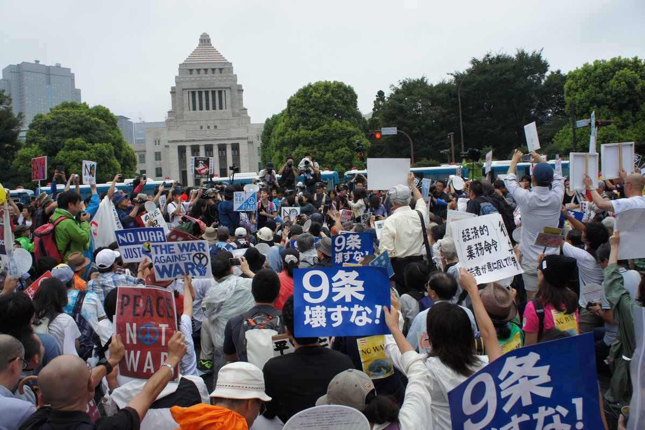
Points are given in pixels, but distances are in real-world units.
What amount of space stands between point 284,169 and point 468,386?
12496 millimetres

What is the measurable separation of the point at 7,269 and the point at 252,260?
2.46 m

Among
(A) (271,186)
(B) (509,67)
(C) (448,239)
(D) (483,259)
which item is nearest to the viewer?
(D) (483,259)

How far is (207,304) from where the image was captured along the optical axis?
17.0 feet

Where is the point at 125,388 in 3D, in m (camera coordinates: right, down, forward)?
(-1.19, 1.05, 3.10)

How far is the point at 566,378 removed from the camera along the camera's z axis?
2.26m

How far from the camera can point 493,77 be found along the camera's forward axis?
1857 inches

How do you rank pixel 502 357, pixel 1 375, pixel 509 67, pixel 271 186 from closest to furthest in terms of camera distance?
pixel 502 357 → pixel 1 375 → pixel 271 186 → pixel 509 67

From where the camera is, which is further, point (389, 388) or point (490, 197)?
point (490, 197)

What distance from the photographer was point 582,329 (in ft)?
17.9

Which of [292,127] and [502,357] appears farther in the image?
[292,127]

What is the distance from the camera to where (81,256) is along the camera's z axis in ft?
18.2

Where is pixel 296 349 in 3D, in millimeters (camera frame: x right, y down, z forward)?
(-166, 856, 3258)

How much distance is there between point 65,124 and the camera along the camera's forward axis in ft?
166

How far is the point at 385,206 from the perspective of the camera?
38.4 feet

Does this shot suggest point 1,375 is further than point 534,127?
No

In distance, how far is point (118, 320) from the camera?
3.15 m

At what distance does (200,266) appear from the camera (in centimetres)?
444

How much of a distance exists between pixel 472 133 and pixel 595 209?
137 ft

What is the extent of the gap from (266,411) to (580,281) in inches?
150

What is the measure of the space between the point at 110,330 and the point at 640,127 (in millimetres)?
40746

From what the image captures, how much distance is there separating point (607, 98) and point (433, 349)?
40968 millimetres

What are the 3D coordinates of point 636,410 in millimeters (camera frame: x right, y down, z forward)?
(1359, 846, 2213)
